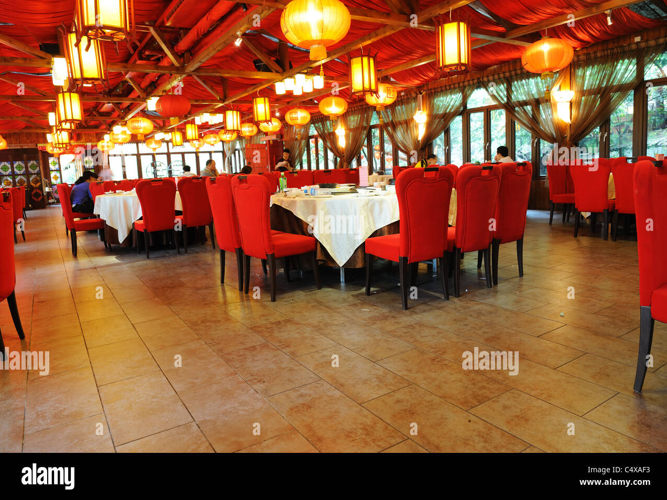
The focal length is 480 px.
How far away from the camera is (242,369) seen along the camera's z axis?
2567mm

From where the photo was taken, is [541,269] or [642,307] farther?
[541,269]

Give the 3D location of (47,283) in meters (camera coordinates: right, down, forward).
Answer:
(-2.98, 0.35, 4.99)

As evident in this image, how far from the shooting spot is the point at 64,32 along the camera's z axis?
5225mm

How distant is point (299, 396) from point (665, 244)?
1.71 metres

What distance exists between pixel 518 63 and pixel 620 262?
621 cm

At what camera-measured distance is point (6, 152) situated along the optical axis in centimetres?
1869

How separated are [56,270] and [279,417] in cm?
476

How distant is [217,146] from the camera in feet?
85.9

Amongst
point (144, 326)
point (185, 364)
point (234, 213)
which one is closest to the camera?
point (185, 364)

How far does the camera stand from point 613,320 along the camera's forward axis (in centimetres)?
303

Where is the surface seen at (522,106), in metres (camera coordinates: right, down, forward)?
(3.84, -2.92, 9.72)

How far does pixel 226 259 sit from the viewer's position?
5846mm

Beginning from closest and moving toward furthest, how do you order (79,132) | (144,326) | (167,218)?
(144,326), (167,218), (79,132)

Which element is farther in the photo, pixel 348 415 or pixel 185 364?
pixel 185 364

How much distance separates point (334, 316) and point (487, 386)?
138 centimetres

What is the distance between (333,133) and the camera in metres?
15.7

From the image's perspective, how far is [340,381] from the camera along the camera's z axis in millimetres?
2351

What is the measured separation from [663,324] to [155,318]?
3.42m

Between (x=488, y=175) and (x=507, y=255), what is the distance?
6.47 feet

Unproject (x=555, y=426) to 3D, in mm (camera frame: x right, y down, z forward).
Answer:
(865, 689, 1861)

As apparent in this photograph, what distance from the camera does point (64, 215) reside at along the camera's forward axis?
707cm

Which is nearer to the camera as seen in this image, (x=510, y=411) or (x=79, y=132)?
(x=510, y=411)
